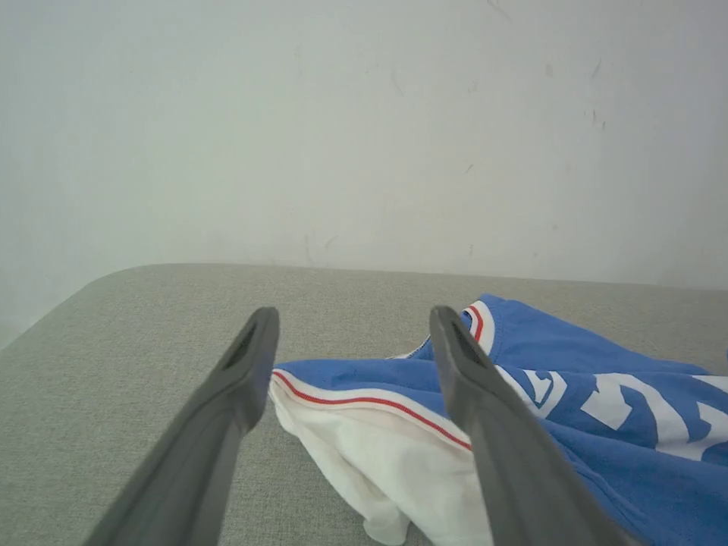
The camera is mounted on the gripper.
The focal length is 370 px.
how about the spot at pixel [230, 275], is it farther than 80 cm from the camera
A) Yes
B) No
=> B) No
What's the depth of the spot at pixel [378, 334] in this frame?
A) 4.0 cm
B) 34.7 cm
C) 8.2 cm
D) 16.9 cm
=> B) 34.7 cm
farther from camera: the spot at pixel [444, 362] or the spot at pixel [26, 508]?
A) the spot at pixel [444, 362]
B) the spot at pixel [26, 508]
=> B) the spot at pixel [26, 508]
